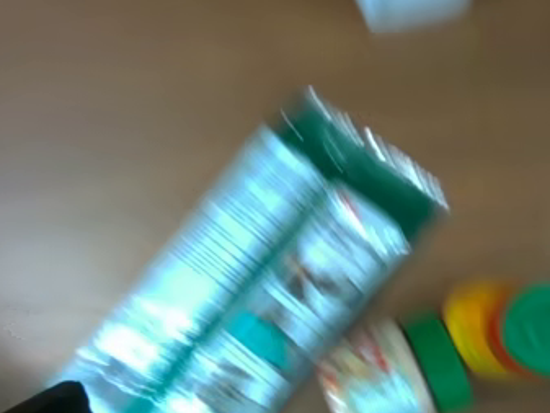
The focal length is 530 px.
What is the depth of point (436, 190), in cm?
39.4
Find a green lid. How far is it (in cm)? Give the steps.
Position in the image: (426, 335)
Edge pixels: (419, 315), (460, 410)
Apparent span = √((460 − 419)² + (410 − 315)²) = 103 px
True span ≈ 6.4 cm
Distance from the camera = focal length × true span / apparent span = 530 × 6.4 / 103 = 32.9 cm
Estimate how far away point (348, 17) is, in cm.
42.0
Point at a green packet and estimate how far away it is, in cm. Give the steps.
Position in the image: (314, 214)
Edge pixels: (169, 245), (315, 361)
Apparent span = √((315 − 169)² + (361 − 245)²) = 186 px
True span ≈ 13.6 cm
Distance from the camera = focal length × true span / apparent span = 530 × 13.6 / 186 = 38.8 cm
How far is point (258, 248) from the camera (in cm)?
38.7
